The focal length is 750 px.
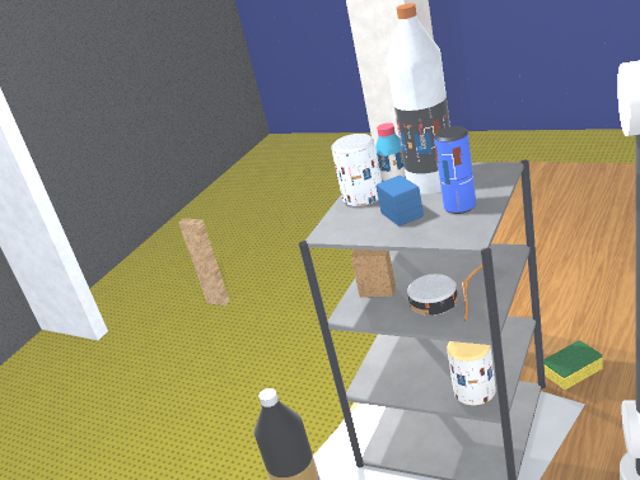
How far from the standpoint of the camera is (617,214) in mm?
2099

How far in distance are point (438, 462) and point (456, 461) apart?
0.113 feet

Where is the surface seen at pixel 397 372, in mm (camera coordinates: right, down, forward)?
(150, 256, 1440)

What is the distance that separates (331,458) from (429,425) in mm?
214

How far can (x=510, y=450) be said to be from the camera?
51.02 inches

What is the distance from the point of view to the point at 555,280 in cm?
189.4

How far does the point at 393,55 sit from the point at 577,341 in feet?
2.612

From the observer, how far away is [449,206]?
1214 mm

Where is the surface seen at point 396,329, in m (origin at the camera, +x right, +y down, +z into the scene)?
(0.131, 0.152, 1.273)

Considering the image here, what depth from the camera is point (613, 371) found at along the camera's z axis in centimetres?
157.6

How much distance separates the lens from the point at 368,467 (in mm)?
1484

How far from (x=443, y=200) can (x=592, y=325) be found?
70.0 cm

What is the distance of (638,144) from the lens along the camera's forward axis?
39.82 inches

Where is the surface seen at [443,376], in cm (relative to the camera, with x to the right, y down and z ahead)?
(23.3, 25.6, 140.3)

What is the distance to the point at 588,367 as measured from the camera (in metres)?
1.563

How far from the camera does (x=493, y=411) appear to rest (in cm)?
129.7

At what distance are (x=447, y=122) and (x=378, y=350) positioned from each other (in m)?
0.499
